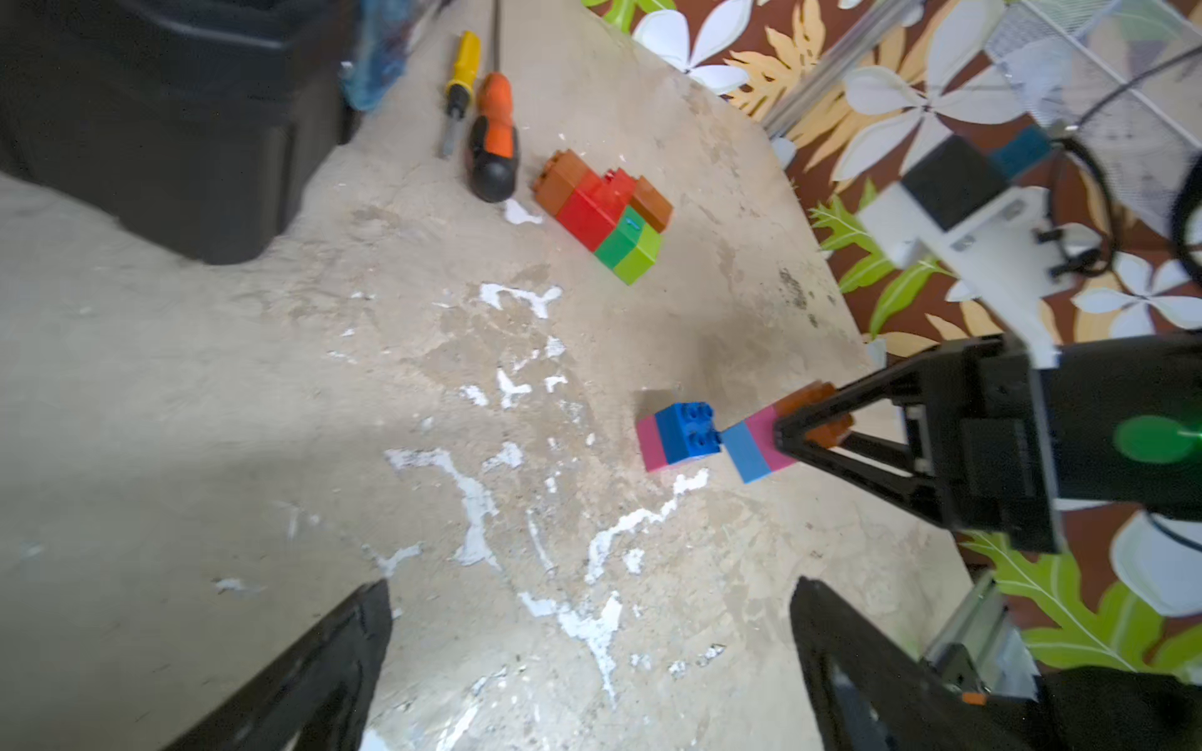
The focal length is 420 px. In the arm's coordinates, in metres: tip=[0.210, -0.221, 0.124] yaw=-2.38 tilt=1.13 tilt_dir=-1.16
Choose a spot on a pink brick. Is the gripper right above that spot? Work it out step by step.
Pink brick: at (648, 431)
Going straight down, the gripper lands at: (436, 622)
Offset right in the image ≈ 0.112 m
Offset up in the image ≈ 0.102 m
Image right, in the arm's axes = (cos(yaw), sin(yaw)) = (cos(-2.38), sin(-2.38)) = (-0.724, -0.690)
Image up, in the arm's axes = (-sin(yaw), cos(yaw)) = (0.690, -0.724)
Move = offset right × image right + offset up × image up = 0.112 × (-0.724, -0.690) + 0.102 × (0.690, -0.724) = (-0.011, -0.151) m
Goal = tip + move = (0.210, -0.221) + (-0.011, -0.151) = (0.199, -0.372) m
Length of the move = √((-0.011)² + (-0.151)²) = 0.151 m
Lined up (within 0.02 m)? 0.151 ≥ 0.02, so no
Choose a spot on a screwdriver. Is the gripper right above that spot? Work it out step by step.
Screwdriver: at (494, 136)
Going straight down, the gripper lands at: (436, 622)
Offset right in the image ≈ -0.023 m, ignoring height (the point only appears right of the landing spot because of the viewpoint)
Offset up in the image ≈ 0.246 m
Image right, in the arm's axes = (cos(yaw), sin(yaw)) = (cos(-2.38), sin(-2.38)) = (-0.724, -0.690)
Image up, in the arm's axes = (-sin(yaw), cos(yaw)) = (0.690, -0.724)
Move = offset right × image right + offset up × image up = -0.023 × (-0.724, -0.690) + 0.246 × (0.690, -0.724) = (0.186, -0.162) m
Goal = tip + move = (0.210, -0.221) + (0.186, -0.162) = (0.396, -0.383) m
Length of the move = √(0.186² + (-0.162)²) = 0.247 m
Lined up (within 0.02 m)? 0.247 ≥ 0.02, so no
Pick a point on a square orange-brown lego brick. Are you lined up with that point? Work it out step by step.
Square orange-brown lego brick: at (565, 168)
Going straight down, the gripper lands at: (436, 622)
Offset right in the image ≈ 0.029 m
Offset up in the image ≈ 0.257 m
Image right, in the arm's axes = (cos(yaw), sin(yaw)) = (cos(-2.38), sin(-2.38)) = (-0.724, -0.690)
Image up, in the arm's axes = (-sin(yaw), cos(yaw)) = (0.690, -0.724)
Move = offset right × image right + offset up × image up = 0.029 × (-0.724, -0.690) + 0.257 × (0.690, -0.724) = (0.156, -0.206) m
Goal = tip + move = (0.210, -0.221) + (0.156, -0.206) = (0.366, -0.427) m
Length of the move = √(0.156² + (-0.206)²) = 0.258 m
Lined up (within 0.02 m)? 0.258 ≥ 0.02, so no
